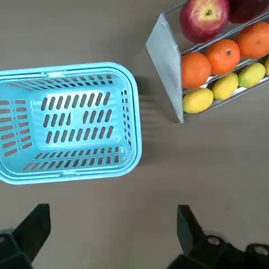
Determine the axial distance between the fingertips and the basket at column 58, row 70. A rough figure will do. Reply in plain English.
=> Estimated 28 centimeters.
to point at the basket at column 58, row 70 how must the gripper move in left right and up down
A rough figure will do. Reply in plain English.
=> 13 centimeters left and 15 centimeters up, then it's aligned.
